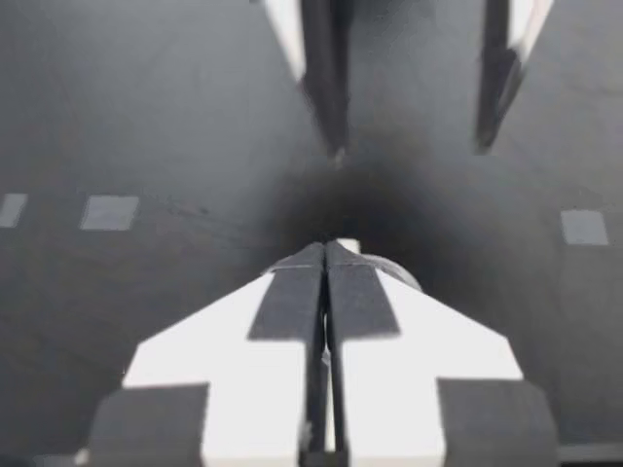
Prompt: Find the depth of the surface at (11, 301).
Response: 25.9 cm

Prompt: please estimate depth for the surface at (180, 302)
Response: 25.7 cm

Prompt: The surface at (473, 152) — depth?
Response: 29.6 cm

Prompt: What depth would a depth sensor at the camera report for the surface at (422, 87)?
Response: 32.0 cm

